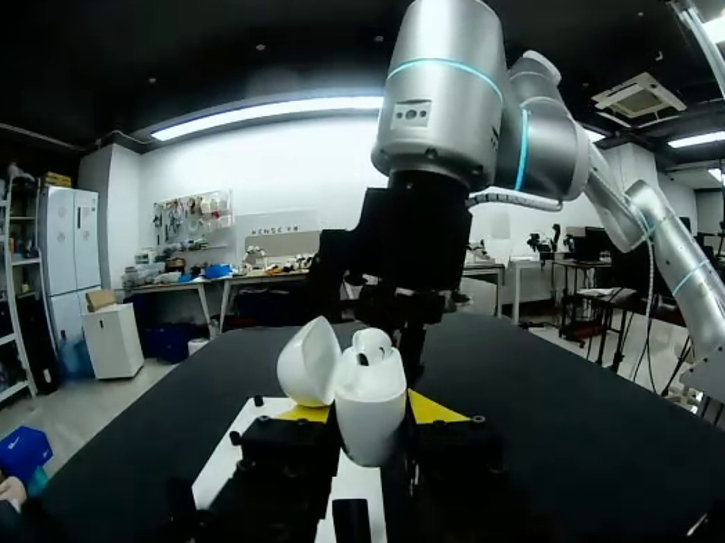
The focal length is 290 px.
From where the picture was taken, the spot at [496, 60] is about 16.4 centimeters away.
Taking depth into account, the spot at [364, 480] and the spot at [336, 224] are 297.4 centimeters apart.
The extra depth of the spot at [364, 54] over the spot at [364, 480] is 231.0 centimeters.
